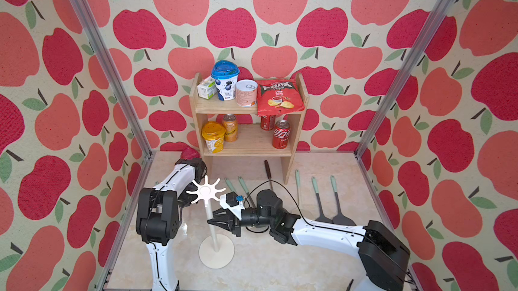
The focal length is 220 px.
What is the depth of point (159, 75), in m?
0.941
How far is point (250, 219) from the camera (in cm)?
65.3
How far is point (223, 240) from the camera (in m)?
0.915
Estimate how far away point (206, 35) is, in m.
0.836
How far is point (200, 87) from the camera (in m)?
0.786
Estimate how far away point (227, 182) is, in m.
1.103
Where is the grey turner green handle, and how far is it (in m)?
(322, 218), 0.972 m
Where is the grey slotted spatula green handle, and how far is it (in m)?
(340, 219), 0.968 m
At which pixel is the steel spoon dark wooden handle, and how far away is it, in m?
(266, 164), 1.167 m
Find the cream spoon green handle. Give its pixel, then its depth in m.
(297, 177), 1.113 m
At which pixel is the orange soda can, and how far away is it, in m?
(229, 120), 0.903 m
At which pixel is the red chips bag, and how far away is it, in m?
(274, 97), 0.760 m
